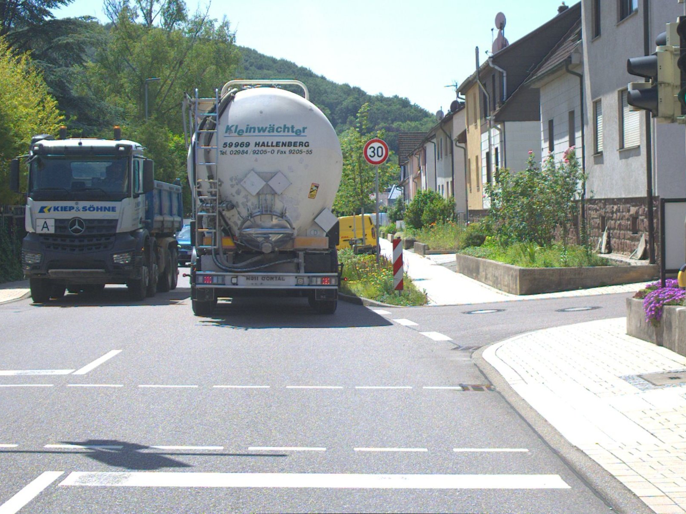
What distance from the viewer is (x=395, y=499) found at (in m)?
8.37

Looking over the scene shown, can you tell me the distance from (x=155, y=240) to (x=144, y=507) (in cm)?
2340

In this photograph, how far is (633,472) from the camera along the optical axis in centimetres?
905

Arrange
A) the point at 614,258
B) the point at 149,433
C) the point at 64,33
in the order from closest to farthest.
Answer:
the point at 149,433, the point at 614,258, the point at 64,33

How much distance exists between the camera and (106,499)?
8264 millimetres

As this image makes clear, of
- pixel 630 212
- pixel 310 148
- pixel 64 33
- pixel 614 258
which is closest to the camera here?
pixel 310 148

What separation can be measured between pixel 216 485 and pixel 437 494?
133cm

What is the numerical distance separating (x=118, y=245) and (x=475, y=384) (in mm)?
17116

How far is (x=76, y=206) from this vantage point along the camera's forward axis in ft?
100

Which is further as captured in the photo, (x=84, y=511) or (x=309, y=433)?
(x=309, y=433)

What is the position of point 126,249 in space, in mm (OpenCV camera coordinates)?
(-4484, -148, 30501)

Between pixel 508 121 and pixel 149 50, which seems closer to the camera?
pixel 508 121

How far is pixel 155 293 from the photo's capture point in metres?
31.6

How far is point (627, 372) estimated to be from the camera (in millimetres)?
14419

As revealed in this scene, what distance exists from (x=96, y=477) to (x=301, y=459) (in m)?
1.46

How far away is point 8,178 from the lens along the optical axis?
36269 mm

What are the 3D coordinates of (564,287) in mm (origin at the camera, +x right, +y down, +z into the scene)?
(4271, 580, 28290)

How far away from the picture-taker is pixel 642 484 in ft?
28.2

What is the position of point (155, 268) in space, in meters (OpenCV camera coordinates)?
(-3.98, 0.25, 31.25)

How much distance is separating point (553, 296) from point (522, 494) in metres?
19.1

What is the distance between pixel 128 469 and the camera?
367 inches

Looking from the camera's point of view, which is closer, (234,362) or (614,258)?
(234,362)

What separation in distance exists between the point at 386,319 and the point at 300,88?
397 centimetres
